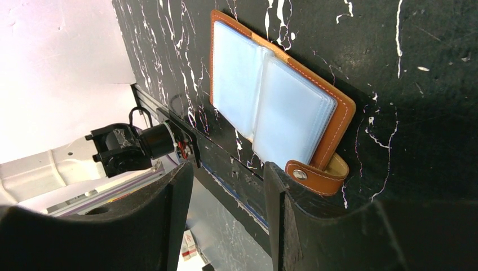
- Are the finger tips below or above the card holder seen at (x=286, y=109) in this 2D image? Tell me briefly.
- The finger tips appear below the card holder seen at (x=286, y=109) in the 2D image.
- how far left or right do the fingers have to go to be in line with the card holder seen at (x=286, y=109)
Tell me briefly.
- About 0.04 metres right.
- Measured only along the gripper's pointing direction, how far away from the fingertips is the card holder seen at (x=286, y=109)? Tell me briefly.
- Still 0.04 metres.
